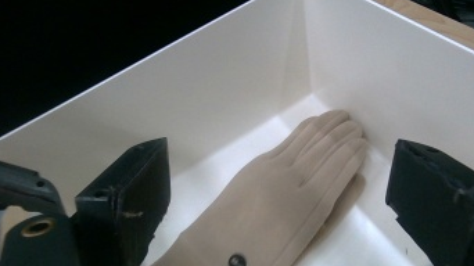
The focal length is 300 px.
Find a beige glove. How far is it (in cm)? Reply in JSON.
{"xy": [230, 258], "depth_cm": 24.7}
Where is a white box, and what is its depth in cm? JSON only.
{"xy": [311, 51], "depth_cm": 29.4}
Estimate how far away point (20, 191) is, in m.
0.142
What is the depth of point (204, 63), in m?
0.251
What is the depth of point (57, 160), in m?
0.239
